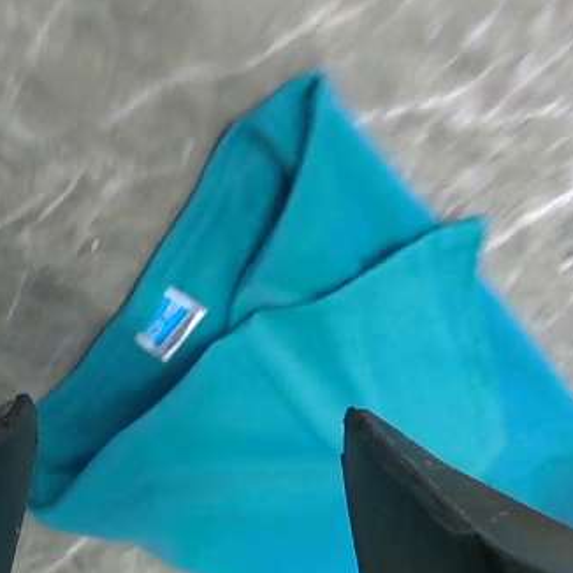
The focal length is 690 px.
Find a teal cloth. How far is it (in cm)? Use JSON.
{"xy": [345, 299], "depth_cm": 30.9}
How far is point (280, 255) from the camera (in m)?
0.287
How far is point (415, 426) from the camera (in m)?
0.372
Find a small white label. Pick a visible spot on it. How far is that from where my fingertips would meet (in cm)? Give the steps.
Where the fingertips would meet: at (188, 420), depth ~ 14.9 cm
Small white label: at (176, 317), depth ~ 28.2 cm
Forward = object depth - fingertip depth = 28.2 - 14.9 = 13.3 cm
Right of the fingertips ~ -1.0 cm
Down from the fingertips ~ -2.6 cm
Straight-line distance = sqrt(forward**2 + right**2 + down**2) = sqrt(13.3**2 + (-1.0)**2 + (-2.6)**2) = 13.6 cm
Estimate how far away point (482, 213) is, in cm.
35.7
